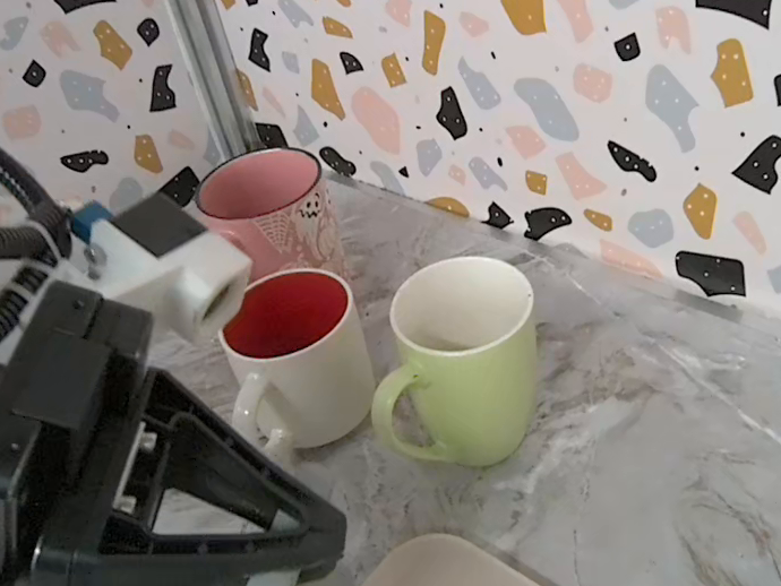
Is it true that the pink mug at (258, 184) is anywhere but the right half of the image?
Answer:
yes
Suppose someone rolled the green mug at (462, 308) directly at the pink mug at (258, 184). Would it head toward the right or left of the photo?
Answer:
left
